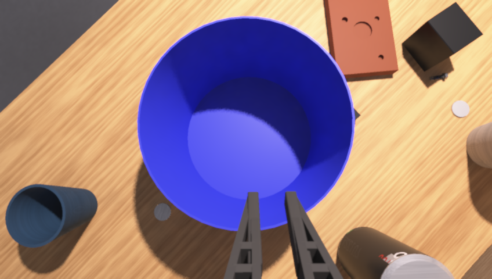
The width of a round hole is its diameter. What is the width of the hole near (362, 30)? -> 1 inch
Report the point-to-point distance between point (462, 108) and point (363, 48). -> 6 inches
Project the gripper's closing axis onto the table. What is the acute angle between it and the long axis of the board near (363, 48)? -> 86 degrees
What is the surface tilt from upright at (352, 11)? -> 90 degrees
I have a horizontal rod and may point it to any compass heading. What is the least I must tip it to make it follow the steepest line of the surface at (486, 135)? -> 83 degrees
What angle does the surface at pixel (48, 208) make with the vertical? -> 8 degrees
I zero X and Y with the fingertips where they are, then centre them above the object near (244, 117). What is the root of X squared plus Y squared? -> 2 inches
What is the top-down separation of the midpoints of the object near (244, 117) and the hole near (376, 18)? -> 9 inches
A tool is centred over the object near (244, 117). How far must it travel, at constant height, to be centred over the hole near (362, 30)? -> 8 inches
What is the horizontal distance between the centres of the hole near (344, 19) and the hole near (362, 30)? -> 1 inch
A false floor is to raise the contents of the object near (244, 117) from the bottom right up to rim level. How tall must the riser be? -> 5 inches
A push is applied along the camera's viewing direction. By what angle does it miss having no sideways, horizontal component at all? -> 7 degrees
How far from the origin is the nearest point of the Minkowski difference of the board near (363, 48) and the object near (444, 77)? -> 2 inches
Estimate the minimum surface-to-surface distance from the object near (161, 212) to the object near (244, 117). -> 2 inches
